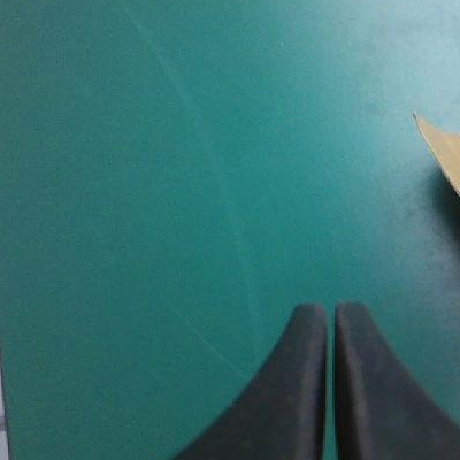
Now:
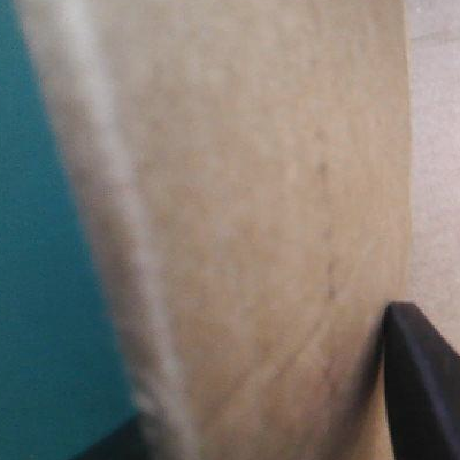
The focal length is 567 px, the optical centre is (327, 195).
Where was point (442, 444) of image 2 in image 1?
on the gripper
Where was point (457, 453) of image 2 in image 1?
on the gripper
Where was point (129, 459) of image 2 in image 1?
on the gripper
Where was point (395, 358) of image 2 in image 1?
on the gripper
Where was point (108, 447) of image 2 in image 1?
on the gripper
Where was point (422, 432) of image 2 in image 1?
on the gripper
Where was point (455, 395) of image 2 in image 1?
on the gripper
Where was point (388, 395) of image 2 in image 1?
on the gripper
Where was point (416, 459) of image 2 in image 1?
on the gripper
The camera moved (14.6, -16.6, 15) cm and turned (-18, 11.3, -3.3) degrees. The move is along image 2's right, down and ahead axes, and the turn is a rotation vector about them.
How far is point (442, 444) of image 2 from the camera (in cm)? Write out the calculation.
Same point in image 1: it moves with the camera, so can't triangulate
Depth by eye ≈ 7.2 cm
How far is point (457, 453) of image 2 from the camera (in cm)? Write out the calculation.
Same point in image 1: it moves with the camera, so can't triangulate
Depth by eye ≈ 6.7 cm
